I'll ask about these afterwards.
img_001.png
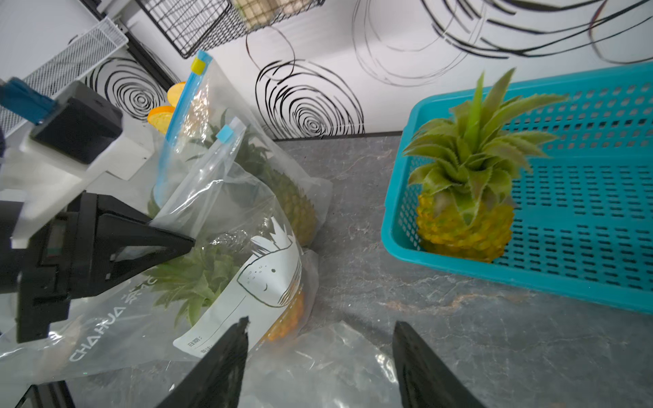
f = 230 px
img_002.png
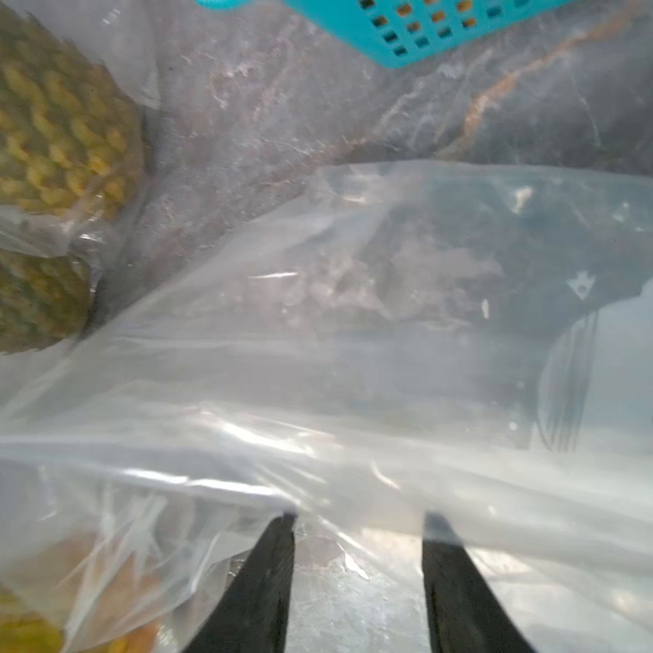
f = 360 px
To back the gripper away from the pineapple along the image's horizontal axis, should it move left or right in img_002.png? right
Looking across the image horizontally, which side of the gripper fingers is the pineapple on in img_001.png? right
